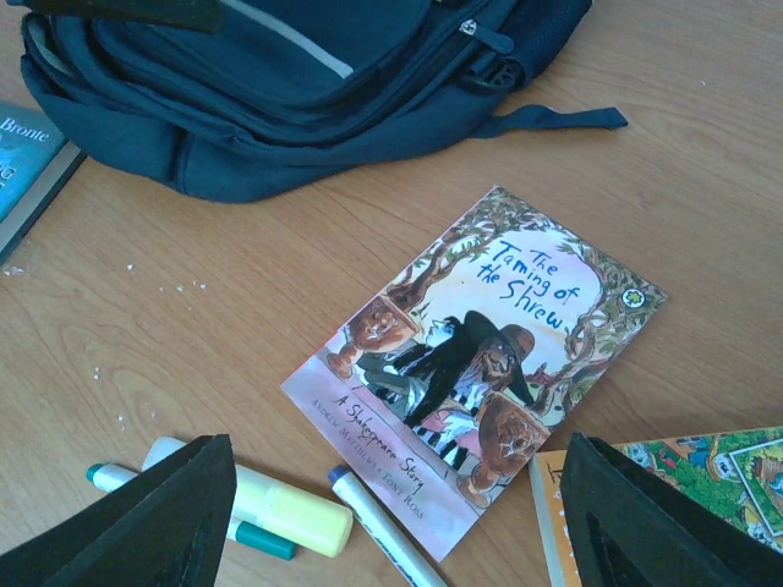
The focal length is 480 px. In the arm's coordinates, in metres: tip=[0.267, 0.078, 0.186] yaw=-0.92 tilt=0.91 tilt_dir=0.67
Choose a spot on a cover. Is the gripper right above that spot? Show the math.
Cover: at (449, 378)
Going straight down, the gripper lands at: (406, 502)
Offset right in the image ≈ 0.024 m
Offset up in the image ≈ 0.066 m
Image right, in the arm's axes = (cos(yaw), sin(yaw)) = (cos(-0.92), sin(-0.92)) = (0.606, -0.796)
Image up, in the arm's axes = (-sin(yaw), cos(yaw)) = (0.796, 0.606)
Move = offset right * image right + offset up * image up = 0.024 * (0.606, -0.796) + 0.066 * (0.796, 0.606) = (0.067, 0.021) m
Target = tip + move = (0.267, 0.078) + (0.067, 0.021) = (0.334, 0.099) m
Length of the move = sqrt(0.067^2 + 0.021^2) = 0.070 m
Lined up (within 0.02 m)? 0.070 >= 0.02, so no
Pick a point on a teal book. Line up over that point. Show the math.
Teal book: at (39, 159)
Going straight down, the gripper lands at: (406, 502)
Offset right in the image ≈ -0.263 m
Offset up in the image ≈ 0.223 m
Image right, in the arm's axes = (cos(yaw), sin(yaw)) = (cos(-0.92), sin(-0.92)) = (0.606, -0.796)
Image up, in the arm's axes = (-sin(yaw), cos(yaw)) = (0.796, 0.606)
Move = offset right * image right + offset up * image up = -0.263 * (0.606, -0.796) + 0.223 * (0.796, 0.606) = (0.018, 0.344) m
Target = tip + move = (0.267, 0.078) + (0.018, 0.344) = (0.285, 0.422) m
Length of the move = sqrt(0.018^2 + 0.344^2) = 0.344 m
Lined up before the move (within 0.02 m)? 0.344 >= 0.02, so no
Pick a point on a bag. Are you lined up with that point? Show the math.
Bag: at (306, 91)
Going straight down, the gripper lands at: (406, 502)
Offset right in the image ≈ -0.065 m
Offset up in the image ≈ 0.245 m
Image right, in the arm's axes = (cos(yaw), sin(yaw)) = (cos(-0.92), sin(-0.92)) = (0.606, -0.796)
Image up, in the arm's axes = (-sin(yaw), cos(yaw)) = (0.796, 0.606)
Move = offset right * image right + offset up * image up = -0.065 * (0.606, -0.796) + 0.245 * (0.796, 0.606) = (0.156, 0.200) m
Target = tip + move = (0.267, 0.078) + (0.156, 0.200) = (0.423, 0.278) m
Length of the move = sqrt(0.156^2 + 0.200^2) = 0.254 m
Lined up (within 0.02 m)? 0.254 >= 0.02, so no
